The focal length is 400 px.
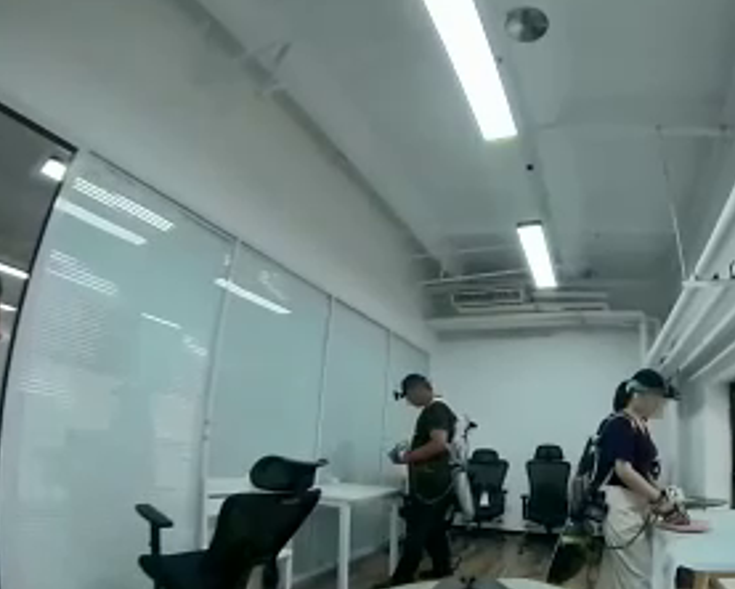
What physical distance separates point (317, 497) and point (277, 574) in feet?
1.490

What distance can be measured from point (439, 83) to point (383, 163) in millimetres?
967

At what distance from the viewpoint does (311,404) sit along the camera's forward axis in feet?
10.504

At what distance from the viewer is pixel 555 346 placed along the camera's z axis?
175.40 inches

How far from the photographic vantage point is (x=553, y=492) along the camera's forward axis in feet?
11.522

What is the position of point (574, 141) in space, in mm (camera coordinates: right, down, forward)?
(1452, -1183, 2677)

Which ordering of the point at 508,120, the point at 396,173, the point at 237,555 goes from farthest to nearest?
the point at 396,173 → the point at 508,120 → the point at 237,555

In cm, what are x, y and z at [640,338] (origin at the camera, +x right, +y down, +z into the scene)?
(313.9, 40.5, 393.8)

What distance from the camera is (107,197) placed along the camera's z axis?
208.0 centimetres

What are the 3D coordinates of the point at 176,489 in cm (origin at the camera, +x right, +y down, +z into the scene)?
(-114.4, 106.0, 209.6)

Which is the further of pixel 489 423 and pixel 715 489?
pixel 489 423

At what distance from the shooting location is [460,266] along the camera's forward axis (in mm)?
4869

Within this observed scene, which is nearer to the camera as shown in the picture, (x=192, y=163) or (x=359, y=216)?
(x=192, y=163)

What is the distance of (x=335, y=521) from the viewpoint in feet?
9.911

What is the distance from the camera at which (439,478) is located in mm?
2529

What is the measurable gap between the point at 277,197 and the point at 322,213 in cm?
53.9

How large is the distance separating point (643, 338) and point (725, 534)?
3268mm

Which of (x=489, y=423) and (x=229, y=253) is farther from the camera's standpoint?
(x=489, y=423)

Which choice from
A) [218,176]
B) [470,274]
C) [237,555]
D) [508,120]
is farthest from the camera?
[470,274]

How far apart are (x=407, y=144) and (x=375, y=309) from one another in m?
1.651

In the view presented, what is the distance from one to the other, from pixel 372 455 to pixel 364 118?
303.1 cm

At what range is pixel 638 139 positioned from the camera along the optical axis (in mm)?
2446

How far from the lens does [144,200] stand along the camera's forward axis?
2.269 meters
